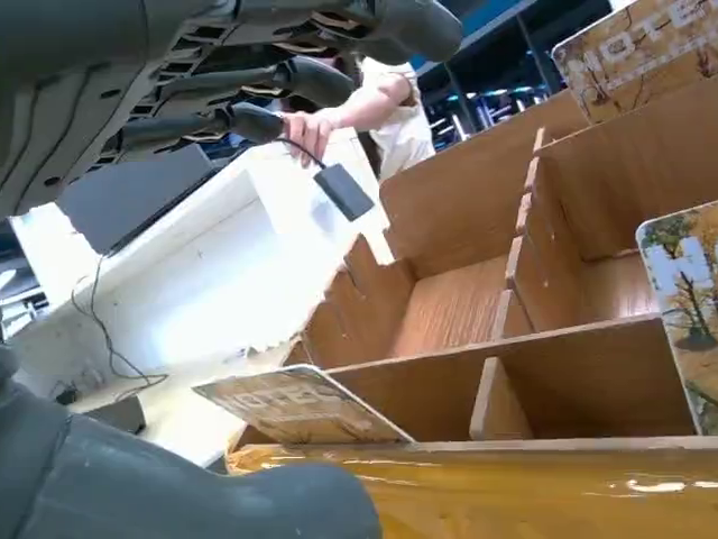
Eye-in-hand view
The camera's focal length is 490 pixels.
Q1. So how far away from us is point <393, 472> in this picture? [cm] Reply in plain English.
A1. Measured from the camera, point <393, 472> is 12.3 centimeters away.

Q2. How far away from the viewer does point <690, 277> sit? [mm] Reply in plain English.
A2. Along the camera's viewing axis, point <690, 277> is 100 millimeters out.

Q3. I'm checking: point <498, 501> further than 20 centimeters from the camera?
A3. no

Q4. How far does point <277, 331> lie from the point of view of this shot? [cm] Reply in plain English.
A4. Point <277, 331> sits 72.5 centimeters from the camera.

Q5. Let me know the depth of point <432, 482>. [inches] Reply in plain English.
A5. The distance from the camera to point <432, 482> is 4.6 inches.

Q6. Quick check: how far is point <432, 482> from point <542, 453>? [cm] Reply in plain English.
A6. The distance separating point <432, 482> and point <542, 453> is roughly 2.9 centimeters.

